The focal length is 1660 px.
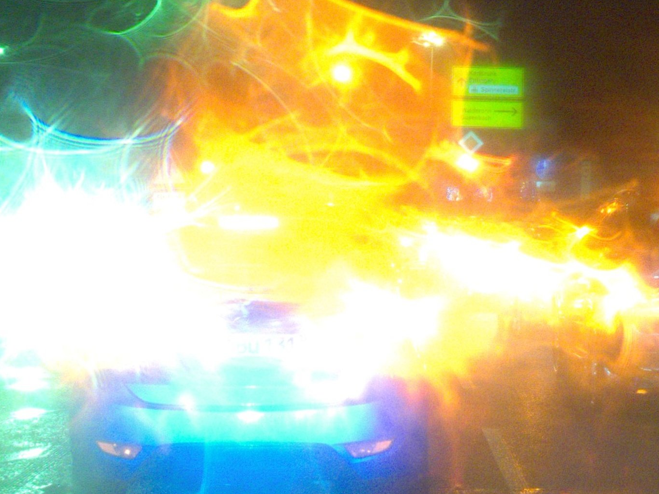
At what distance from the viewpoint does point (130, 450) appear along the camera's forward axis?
773 cm

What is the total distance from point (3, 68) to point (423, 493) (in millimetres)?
11119

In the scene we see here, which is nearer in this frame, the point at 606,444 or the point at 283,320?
the point at 283,320

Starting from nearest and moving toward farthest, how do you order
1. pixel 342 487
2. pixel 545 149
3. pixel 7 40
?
1. pixel 342 487
2. pixel 7 40
3. pixel 545 149

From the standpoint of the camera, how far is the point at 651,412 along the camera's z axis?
1178 centimetres

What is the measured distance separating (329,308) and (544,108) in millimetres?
45124

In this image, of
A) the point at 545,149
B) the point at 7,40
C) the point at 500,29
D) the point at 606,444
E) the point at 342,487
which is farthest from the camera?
the point at 500,29

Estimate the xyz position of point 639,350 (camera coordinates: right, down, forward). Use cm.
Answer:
(222, 73, 1180)

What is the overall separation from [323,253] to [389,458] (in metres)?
1.00

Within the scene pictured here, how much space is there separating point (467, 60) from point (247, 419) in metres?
45.1

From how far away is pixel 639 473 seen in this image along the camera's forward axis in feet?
32.2

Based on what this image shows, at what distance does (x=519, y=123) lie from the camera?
171 ft

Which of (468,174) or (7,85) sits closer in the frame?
(7,85)

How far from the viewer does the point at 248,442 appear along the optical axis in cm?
766

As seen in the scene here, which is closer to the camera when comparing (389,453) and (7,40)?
(389,453)

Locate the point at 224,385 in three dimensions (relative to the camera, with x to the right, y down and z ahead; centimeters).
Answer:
(-49, 64, 772)

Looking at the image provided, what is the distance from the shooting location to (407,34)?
171ft

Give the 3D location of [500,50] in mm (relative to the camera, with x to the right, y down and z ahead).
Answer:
(5375, -6163, 52032)

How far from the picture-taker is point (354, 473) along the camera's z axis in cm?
765

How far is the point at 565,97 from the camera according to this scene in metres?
52.0

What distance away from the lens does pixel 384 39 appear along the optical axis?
5181 cm

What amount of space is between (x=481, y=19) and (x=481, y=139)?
373cm

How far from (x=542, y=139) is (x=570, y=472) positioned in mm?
42829
